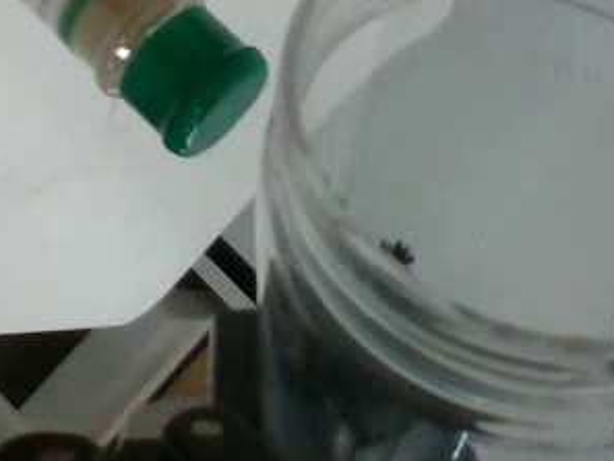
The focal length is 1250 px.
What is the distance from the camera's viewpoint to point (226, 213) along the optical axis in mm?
754

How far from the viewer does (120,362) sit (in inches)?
45.45

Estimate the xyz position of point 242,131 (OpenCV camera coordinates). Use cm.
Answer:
(-3.4, -5.3, 66.8)

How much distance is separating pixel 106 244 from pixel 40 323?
0.185 ft

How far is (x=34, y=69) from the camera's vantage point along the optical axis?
0.46 m

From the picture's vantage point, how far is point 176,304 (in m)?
1.19

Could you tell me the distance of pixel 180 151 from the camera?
330 mm

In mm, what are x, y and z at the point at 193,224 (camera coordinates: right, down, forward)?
(-66, -4, 721)

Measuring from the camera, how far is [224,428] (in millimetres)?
139

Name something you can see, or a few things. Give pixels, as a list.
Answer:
- clear jar (536, 238)

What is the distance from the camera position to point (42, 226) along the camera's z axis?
56.4cm

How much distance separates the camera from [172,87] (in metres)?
0.32
